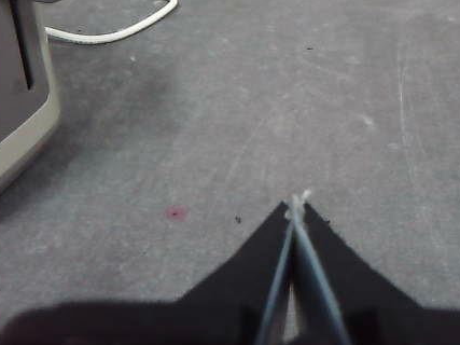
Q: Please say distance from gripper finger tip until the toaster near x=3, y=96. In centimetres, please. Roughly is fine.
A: 19 cm.
